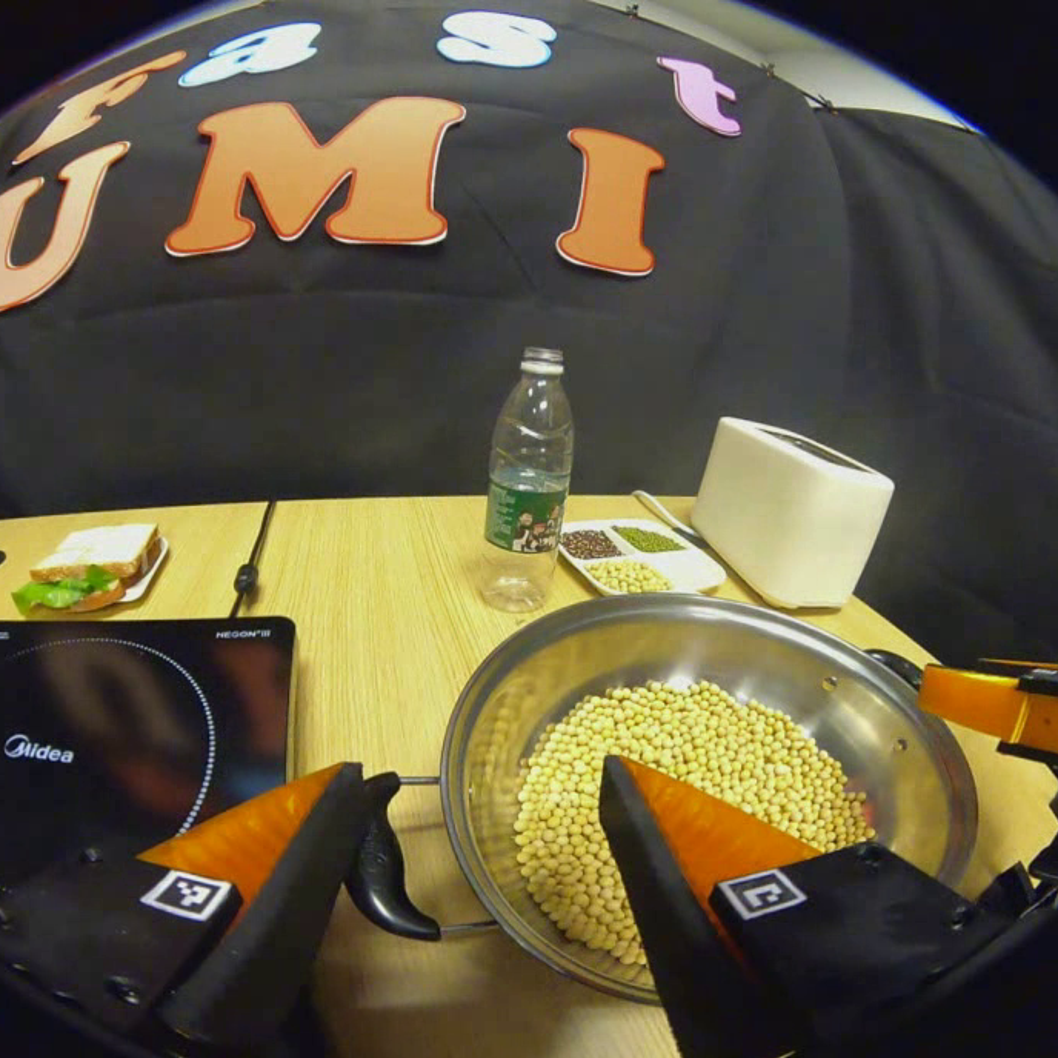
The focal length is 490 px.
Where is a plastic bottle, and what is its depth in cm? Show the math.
Location: (529, 466)
Edge pixels: (489, 476), (567, 483)
Size in pixels = √((567 - 489)² + (483 - 476)²) = 78 px
Actual size ≈ 5.9 cm
Depth = focal length × actual size / size in pixels = 490 × 5.9 / 78 = 37.1 cm
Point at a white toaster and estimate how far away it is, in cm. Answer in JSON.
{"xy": [789, 509], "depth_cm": 39.4}
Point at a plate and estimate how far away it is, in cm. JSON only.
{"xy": [688, 566], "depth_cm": 46.8}
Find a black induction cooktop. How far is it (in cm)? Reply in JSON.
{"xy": [93, 732], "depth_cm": 18.9}
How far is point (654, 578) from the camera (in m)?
0.434
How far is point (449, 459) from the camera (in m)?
0.665
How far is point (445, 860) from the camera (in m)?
0.210
